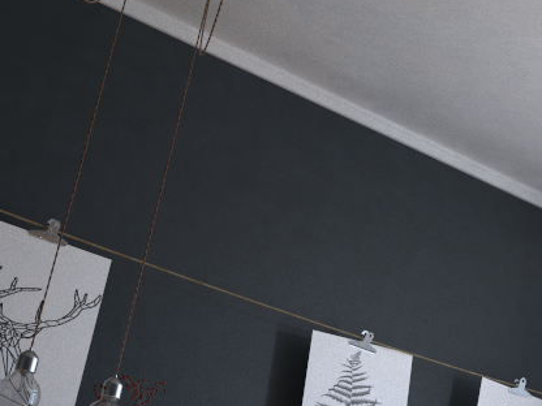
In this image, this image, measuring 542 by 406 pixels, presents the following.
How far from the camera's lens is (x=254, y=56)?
434cm

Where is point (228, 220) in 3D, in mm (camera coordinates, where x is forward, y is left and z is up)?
(4188, 150, -64)

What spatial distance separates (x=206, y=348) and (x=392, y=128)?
4.06ft

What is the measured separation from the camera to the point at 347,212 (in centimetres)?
447

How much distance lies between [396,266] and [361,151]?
0.48 m

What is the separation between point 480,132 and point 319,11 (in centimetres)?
99

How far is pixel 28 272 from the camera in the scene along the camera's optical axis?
3664mm

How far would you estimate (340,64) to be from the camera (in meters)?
4.25

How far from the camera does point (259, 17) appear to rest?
13.3ft

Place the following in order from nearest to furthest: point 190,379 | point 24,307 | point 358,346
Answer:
point 24,307, point 190,379, point 358,346

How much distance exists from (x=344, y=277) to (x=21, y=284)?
1.30 m

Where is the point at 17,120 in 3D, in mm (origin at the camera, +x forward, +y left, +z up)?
(3843, 817, 267)

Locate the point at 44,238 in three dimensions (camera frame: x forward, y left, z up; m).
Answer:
(3.71, 0.71, -0.11)

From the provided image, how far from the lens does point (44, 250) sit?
12.2 ft

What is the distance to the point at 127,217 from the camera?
13.1 ft

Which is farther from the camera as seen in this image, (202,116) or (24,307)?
(202,116)

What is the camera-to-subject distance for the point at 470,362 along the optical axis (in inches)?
184

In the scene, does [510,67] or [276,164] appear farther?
[276,164]

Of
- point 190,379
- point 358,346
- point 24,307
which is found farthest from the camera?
point 358,346

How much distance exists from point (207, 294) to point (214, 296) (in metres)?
0.03

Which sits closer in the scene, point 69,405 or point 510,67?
point 69,405

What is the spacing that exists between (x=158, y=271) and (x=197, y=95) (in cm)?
67

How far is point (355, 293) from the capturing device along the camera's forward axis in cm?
442
